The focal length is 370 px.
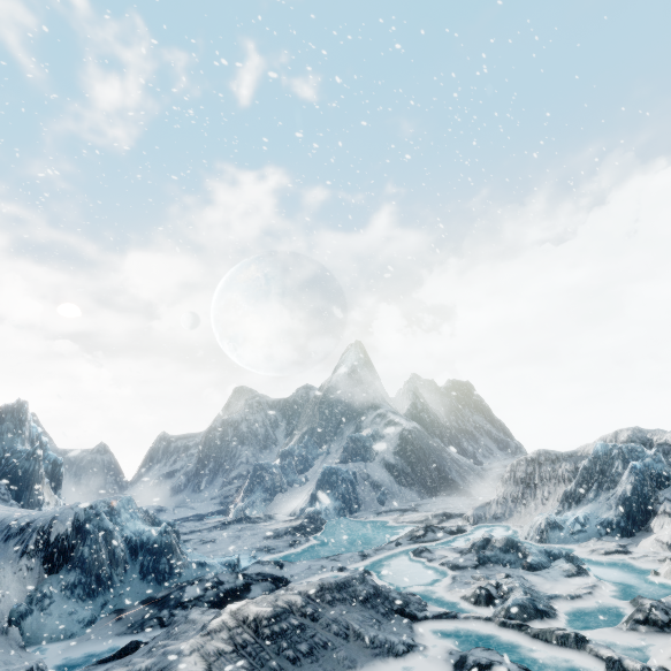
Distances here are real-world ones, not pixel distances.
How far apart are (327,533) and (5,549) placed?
2520 centimetres

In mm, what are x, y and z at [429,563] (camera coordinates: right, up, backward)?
(5250, -12942, -20827)

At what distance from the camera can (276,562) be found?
22.8 m

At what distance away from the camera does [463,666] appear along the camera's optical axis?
9930 mm

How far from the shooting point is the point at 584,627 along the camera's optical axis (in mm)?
12421

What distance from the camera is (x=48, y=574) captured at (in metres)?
17.7

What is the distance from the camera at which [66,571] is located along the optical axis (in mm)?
18003

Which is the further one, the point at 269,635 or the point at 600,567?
the point at 600,567

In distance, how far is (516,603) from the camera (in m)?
13.2

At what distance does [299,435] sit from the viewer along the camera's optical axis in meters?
73.6

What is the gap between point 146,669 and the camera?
9665mm

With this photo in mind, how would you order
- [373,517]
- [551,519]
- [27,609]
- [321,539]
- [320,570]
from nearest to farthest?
[27,609]
[320,570]
[551,519]
[321,539]
[373,517]

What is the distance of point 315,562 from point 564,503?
57.8ft

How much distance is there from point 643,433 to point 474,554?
18.5 meters

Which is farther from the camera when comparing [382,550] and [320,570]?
[382,550]

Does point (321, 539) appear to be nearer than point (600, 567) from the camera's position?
No

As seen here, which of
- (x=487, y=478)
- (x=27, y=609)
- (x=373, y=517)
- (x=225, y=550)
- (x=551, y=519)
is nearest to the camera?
(x=27, y=609)

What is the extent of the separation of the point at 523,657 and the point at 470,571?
7.75 metres

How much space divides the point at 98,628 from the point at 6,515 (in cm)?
942

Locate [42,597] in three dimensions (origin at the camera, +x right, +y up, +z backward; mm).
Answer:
(-13354, -12079, -16426)

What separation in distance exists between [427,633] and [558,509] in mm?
18278

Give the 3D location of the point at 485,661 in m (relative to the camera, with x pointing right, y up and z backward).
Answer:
(3.89, -8.59, -9.77)

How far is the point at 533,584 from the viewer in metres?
15.9
